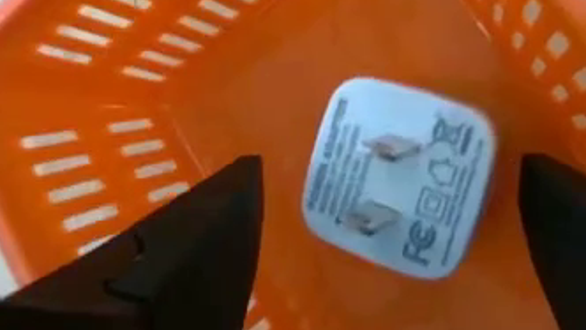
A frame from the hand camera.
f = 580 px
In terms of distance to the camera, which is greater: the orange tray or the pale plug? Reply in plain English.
It would be the orange tray.
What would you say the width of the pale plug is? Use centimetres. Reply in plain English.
Best guess: 3.2 cm.
